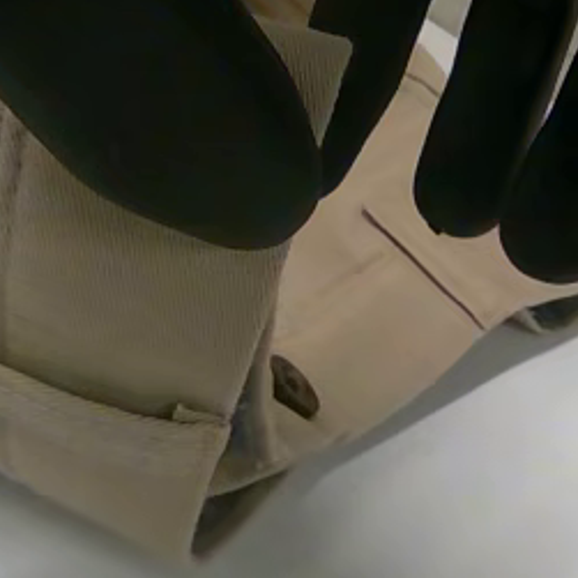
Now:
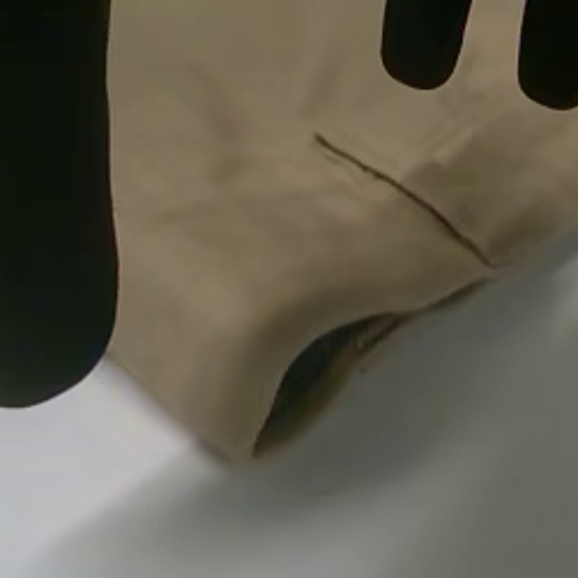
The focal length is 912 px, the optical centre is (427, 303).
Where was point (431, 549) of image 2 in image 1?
out of view
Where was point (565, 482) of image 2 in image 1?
out of view
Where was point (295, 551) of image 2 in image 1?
out of view
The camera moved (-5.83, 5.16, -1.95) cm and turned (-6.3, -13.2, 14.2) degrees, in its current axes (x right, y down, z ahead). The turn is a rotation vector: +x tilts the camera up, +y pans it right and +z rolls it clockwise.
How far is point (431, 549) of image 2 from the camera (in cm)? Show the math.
Same point in image 1: out of view, so can't triangulate
Estimated depth ≈ 15.0 cm
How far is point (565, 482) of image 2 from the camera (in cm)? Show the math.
Same point in image 1: out of view, so can't triangulate
Estimated depth ≈ 16.2 cm
